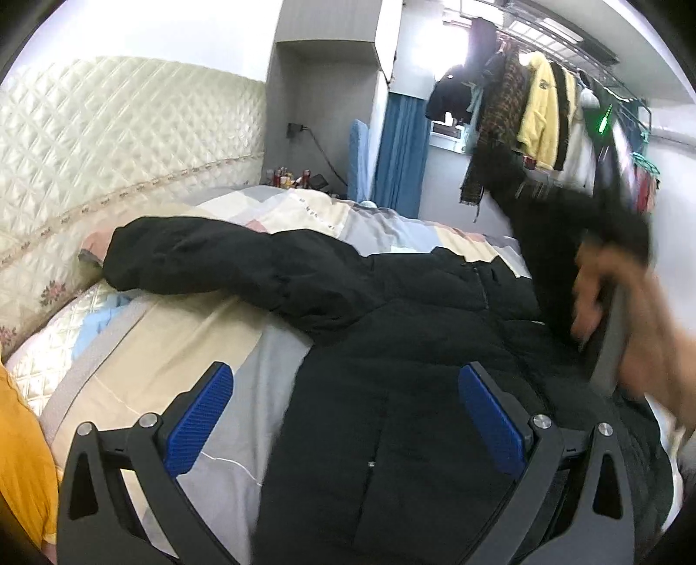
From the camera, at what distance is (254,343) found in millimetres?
311

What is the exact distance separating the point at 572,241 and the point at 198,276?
409 mm

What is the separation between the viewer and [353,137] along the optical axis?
3.137 feet

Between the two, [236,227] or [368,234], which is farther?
[368,234]

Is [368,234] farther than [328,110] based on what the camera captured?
No

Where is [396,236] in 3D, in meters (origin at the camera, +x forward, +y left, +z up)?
(0.705, -0.139, 0.134)

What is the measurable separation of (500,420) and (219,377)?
0.106 m

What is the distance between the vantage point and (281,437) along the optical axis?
0.185 metres

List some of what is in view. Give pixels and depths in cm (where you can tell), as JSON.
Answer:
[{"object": "black padded jacket", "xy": [392, 348], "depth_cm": 29.5}, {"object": "patchwork cover", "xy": [174, 348], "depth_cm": 26.8}, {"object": "quilted cream headboard", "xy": [109, 144]}, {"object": "orange cloth", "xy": [22, 456]}]

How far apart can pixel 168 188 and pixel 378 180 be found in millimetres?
1748

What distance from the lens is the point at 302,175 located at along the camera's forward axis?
4.199 ft

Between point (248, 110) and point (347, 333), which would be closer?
point (347, 333)

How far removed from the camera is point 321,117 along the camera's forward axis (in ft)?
4.040

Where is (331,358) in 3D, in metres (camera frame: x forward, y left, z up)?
(0.281, 0.014, -0.078)

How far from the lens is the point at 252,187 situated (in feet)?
2.358

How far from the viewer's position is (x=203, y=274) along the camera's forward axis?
0.950 ft

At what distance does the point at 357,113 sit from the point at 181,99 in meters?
0.965

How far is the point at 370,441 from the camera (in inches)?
7.56
